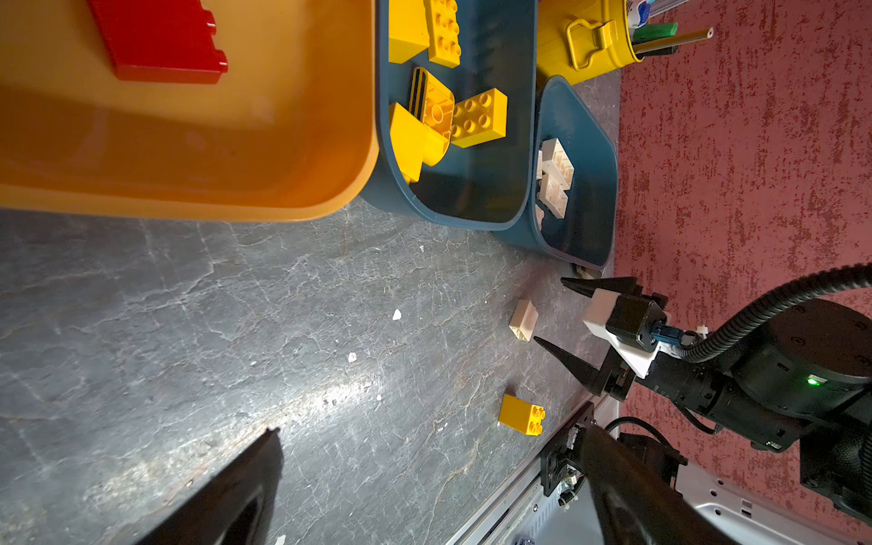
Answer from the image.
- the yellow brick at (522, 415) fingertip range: 30.6 centimetres
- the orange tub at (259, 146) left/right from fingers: Left by 9.8 centimetres
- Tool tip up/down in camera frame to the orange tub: Up
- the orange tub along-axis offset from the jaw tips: 12.7 centimetres
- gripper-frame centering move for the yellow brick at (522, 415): Right by 10.8 centimetres / down by 21.6 centimetres
